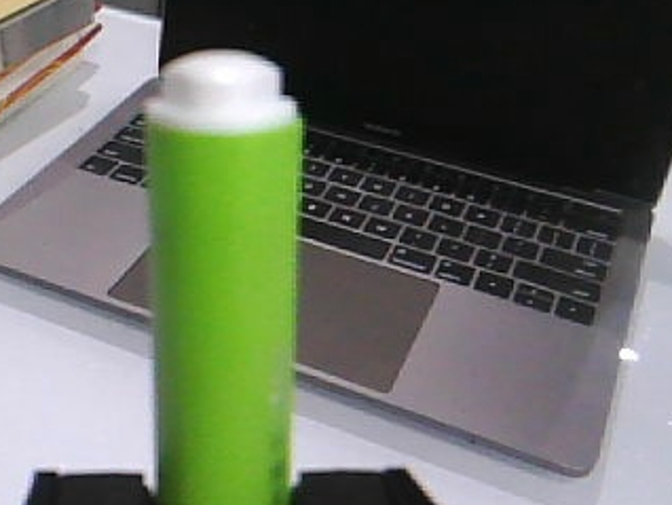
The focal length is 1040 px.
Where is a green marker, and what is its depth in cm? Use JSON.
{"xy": [222, 129], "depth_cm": 8.8}
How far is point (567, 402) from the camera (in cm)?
43.6
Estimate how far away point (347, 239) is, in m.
0.520
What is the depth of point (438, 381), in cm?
44.2
